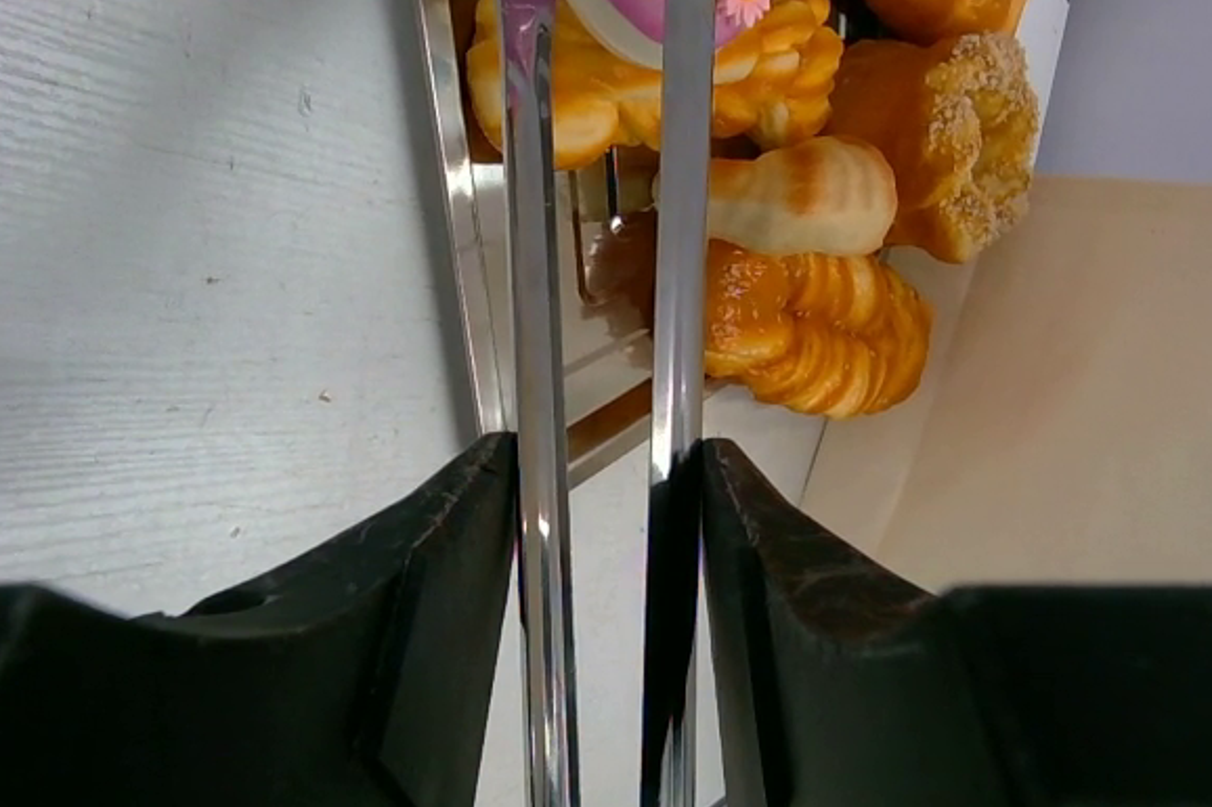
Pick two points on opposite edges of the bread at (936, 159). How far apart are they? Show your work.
Actual span ≈ 10.2 cm
Opposite edges: (929, 48), (943, 259)
Apparent span = √((943 - 929)² + (259 - 48)²) = 211 px
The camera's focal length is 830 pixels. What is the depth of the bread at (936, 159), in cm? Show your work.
Depth = focal length · actual span / apparent span = 830 · 10.2 / 211 = 40.1 cm
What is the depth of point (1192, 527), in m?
0.426
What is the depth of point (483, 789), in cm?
32.9
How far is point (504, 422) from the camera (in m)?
0.286
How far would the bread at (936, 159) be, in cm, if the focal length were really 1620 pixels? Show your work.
Depth = focal length · actual span / apparent span = 1620 · 10.2 / 211 = 78.3 cm
